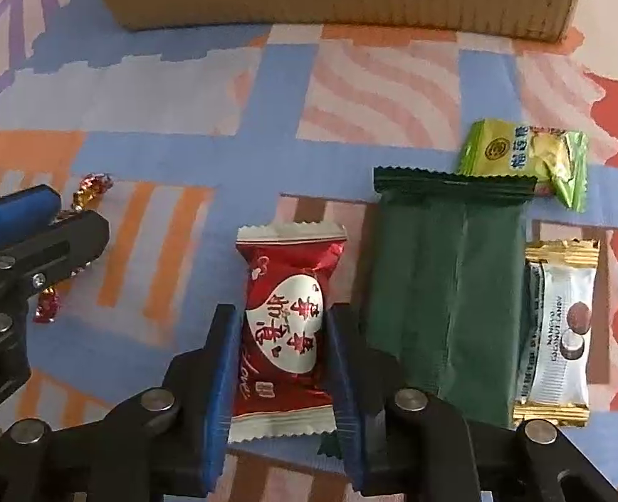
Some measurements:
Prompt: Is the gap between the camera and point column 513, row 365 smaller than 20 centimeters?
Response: yes

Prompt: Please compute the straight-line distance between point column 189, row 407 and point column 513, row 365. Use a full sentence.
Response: As the crow flies, point column 189, row 407 to point column 513, row 365 is 8.4 centimeters.

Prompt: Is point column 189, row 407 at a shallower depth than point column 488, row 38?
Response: yes

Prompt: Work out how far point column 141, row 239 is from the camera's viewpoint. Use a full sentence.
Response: Point column 141, row 239 sits 15.6 centimeters from the camera.

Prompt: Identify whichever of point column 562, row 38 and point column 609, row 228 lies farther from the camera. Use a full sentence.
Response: Comparing point column 609, row 228 and point column 562, row 38, the more distant object is point column 562, row 38.

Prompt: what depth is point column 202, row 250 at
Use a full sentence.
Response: The photo places point column 202, row 250 at a depth of 14.9 centimeters.

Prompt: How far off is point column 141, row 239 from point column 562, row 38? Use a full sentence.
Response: Taking depth into account, point column 562, row 38 and point column 141, row 239 are 19.5 centimeters apart.

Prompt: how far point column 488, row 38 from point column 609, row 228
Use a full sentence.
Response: Measured point to point, point column 488, row 38 and point column 609, row 228 are 9.6 centimeters apart.

